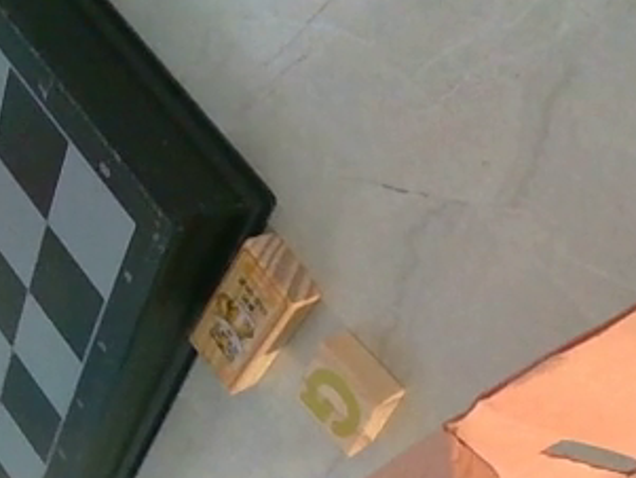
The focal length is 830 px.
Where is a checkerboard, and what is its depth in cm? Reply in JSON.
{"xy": [39, 286], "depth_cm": 32.5}
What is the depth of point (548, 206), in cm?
22.3
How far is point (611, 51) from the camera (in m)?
0.200
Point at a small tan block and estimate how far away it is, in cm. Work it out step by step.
Location: (351, 394)
Edges: (315, 361), (381, 427)
Apparent size = sqrt((381 - 315)^2 + (427 - 361)^2) = 93 px
Actual size ≈ 3.1 cm
Distance = focal length * actual size / apparent size = 830 * 3.1 / 93 = 27.7 cm
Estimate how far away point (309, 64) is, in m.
0.260
